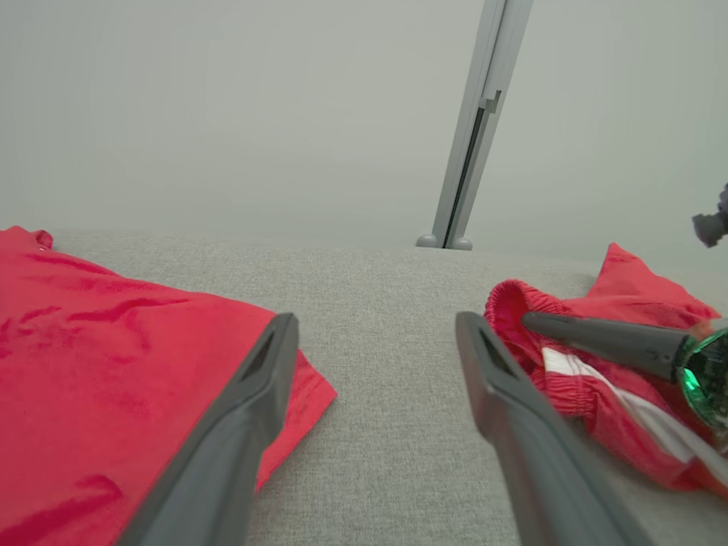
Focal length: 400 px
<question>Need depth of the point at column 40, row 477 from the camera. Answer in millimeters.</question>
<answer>Roughly 154 millimeters.</answer>
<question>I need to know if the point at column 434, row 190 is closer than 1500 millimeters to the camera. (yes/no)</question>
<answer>Yes.</answer>
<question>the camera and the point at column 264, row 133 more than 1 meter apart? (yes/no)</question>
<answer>No.</answer>
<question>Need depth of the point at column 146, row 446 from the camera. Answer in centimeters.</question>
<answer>Roughly 16.5 centimeters.</answer>
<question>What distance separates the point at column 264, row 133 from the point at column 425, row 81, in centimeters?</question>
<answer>Roughly 26.5 centimeters.</answer>
